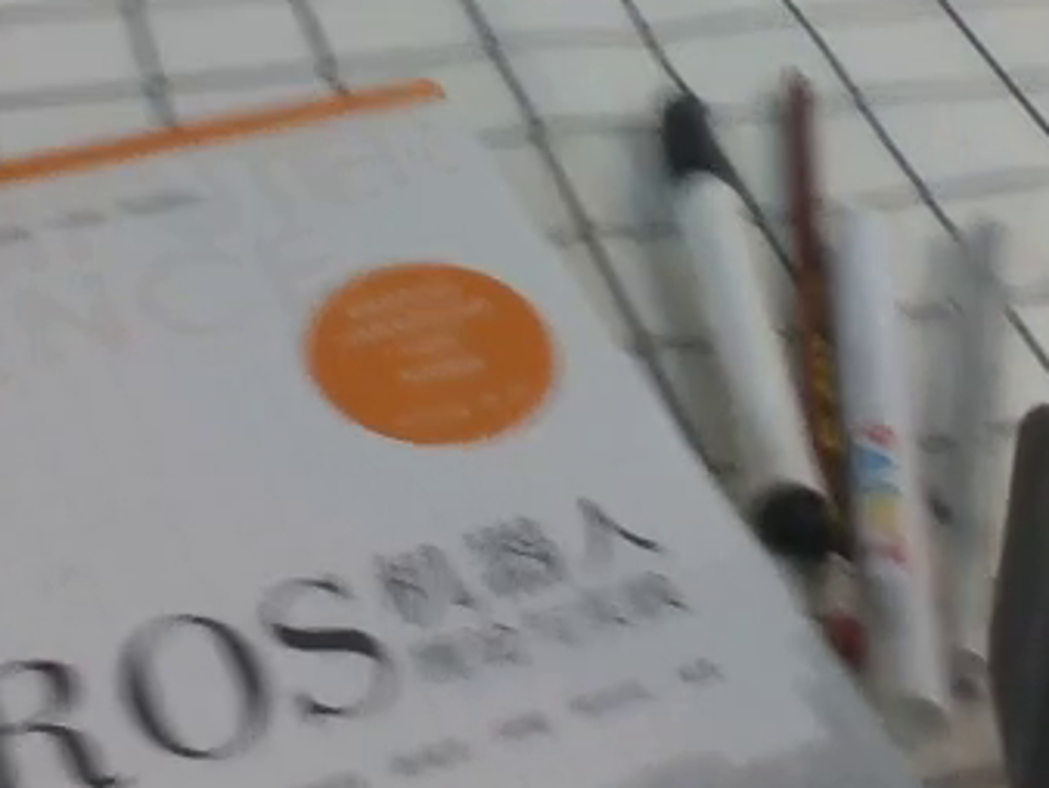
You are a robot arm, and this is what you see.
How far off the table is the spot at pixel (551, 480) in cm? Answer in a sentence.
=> It's 4.6 centimetres up.
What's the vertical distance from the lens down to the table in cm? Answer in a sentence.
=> It's 31.9 centimetres up.
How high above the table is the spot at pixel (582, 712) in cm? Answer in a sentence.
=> Its height is 4.7 centimetres.
